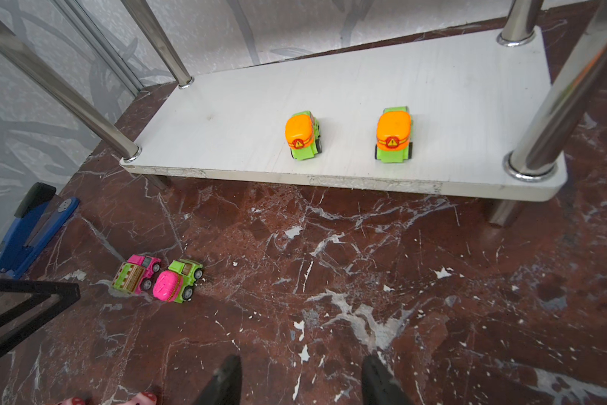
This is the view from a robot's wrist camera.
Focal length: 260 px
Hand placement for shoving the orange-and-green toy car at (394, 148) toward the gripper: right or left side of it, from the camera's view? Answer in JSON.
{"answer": "right"}

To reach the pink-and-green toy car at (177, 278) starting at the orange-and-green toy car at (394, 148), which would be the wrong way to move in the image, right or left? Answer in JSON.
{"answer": "right"}

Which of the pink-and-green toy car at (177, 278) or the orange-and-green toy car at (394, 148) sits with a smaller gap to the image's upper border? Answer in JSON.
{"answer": "the orange-and-green toy car"}

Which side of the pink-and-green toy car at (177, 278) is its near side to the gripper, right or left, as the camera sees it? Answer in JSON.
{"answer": "right"}

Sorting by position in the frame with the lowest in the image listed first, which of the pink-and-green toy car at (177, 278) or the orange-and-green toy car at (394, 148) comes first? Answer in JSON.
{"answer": "the pink-and-green toy car"}

